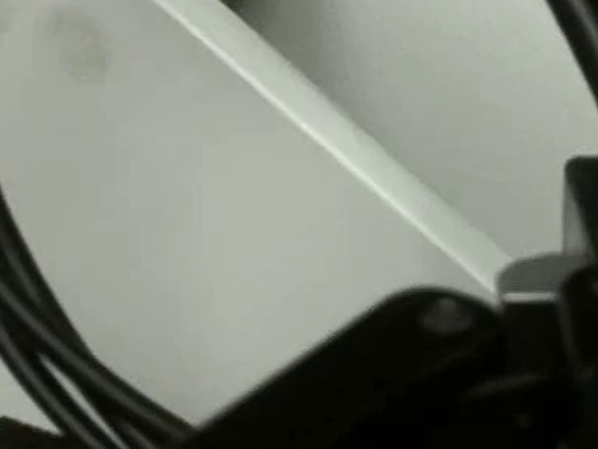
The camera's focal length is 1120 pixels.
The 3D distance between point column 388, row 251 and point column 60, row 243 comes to 10.2cm.
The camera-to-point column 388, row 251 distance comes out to 28.9cm.
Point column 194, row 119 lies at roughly 29.7cm from the camera.
